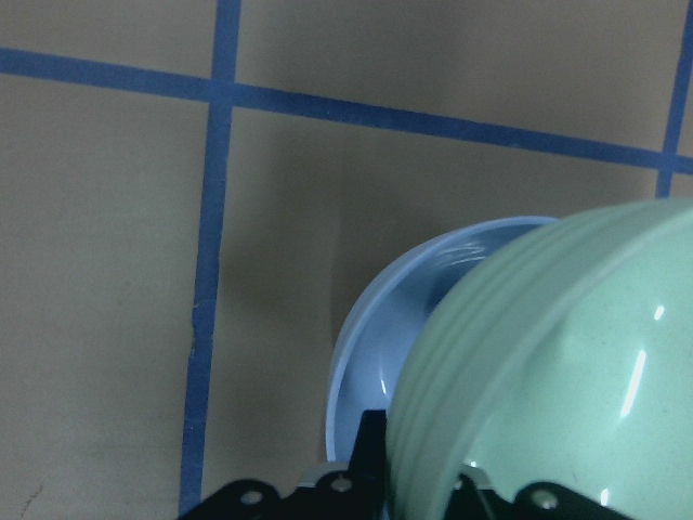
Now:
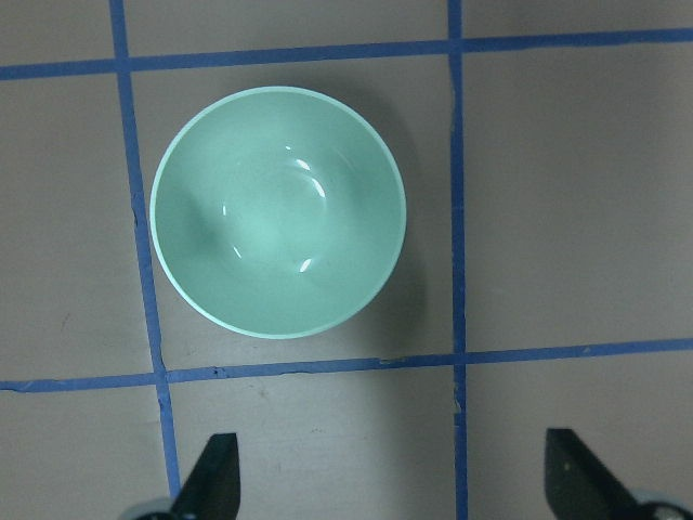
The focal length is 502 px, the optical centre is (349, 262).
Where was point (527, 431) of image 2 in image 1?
out of view
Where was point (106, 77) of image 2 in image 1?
[194, 107]
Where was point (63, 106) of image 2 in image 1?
[104, 140]
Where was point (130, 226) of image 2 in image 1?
[184, 353]
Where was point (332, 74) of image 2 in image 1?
[528, 171]
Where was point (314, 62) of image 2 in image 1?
[508, 150]
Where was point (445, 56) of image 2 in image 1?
[660, 176]
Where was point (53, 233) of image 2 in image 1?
[40, 352]
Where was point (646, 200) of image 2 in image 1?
out of view
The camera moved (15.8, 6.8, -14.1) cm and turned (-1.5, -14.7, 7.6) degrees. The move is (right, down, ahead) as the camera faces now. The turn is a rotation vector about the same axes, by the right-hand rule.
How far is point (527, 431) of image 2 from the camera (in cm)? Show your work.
Match in image 1: out of view, so can't triangulate
Depth by eye ≈ 41.5 cm
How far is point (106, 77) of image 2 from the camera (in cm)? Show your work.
Match in image 1: (194, 107)
Lens distortion: small
With the camera's turn undone = (194, 107) rotated by (1.5, 14.7, -7.6) degrees = (308, 113)
Disparity in x = 308 - 106 = 202 px
Pixels from centre = 308 - 349 = -41 px
Depth = (focal length · move right - pixels from centre · move ahead) / disparity = (502 · 15.8 - (-41) · (-14.1)) / 202 = (7931.6 - 578.1) / 202 = 7353.5 / 202 = 36.4 cm
